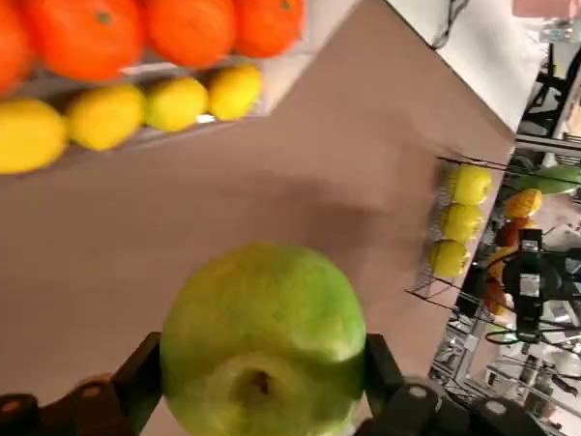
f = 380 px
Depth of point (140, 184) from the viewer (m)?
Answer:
0.436 m
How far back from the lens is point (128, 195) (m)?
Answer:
0.429 m
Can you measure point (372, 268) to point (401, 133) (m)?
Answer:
0.314 m
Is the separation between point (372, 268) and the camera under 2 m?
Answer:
Yes
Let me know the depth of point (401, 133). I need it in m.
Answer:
0.808 m
